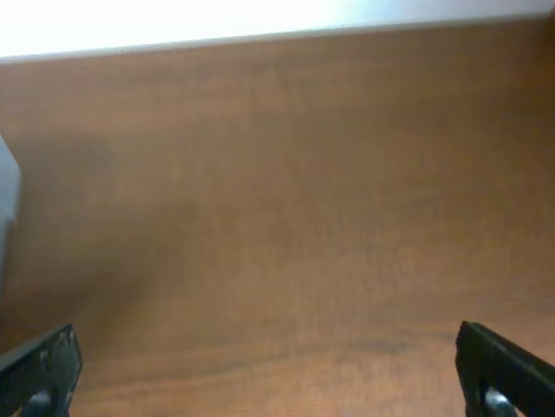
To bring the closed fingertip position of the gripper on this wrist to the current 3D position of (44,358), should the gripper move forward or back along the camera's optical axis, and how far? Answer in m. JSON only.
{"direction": "back", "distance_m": 0.017}

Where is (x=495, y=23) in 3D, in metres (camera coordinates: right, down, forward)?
(0.323, -0.274, 0.568)

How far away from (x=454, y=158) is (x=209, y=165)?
0.26 m

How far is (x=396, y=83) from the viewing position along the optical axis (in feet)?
1.55

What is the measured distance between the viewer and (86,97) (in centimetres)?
41.9

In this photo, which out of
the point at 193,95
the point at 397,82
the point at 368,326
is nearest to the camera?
the point at 368,326

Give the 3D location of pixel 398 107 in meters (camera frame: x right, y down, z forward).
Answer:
(0.142, -0.120, 0.450)

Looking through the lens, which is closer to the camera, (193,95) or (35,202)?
(35,202)

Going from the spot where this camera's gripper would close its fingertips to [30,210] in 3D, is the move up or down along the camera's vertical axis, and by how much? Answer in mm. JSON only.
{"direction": "up", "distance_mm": 33}

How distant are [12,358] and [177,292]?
23.9 centimetres

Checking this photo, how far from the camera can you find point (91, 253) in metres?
0.32

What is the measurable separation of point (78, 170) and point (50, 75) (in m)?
0.16

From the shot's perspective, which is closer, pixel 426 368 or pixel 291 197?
pixel 426 368

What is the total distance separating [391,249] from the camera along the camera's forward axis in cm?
34.4

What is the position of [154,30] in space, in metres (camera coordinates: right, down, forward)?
(-0.157, -0.226, 0.468)

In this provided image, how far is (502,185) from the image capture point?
395 mm

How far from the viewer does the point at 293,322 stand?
0.984 feet

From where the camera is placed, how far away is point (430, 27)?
1.804ft

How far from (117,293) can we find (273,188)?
0.17 metres

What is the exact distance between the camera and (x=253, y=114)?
425 mm

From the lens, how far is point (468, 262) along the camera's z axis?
1.125ft

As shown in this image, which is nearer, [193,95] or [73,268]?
[73,268]

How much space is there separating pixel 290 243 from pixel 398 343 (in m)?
0.12

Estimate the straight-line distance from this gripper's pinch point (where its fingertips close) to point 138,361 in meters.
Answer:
0.22

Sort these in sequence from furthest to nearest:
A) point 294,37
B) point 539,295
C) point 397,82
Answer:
point 294,37, point 397,82, point 539,295

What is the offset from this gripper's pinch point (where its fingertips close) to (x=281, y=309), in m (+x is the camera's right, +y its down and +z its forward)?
(0.008, 0.047, 0.210)

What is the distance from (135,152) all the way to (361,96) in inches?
10.59
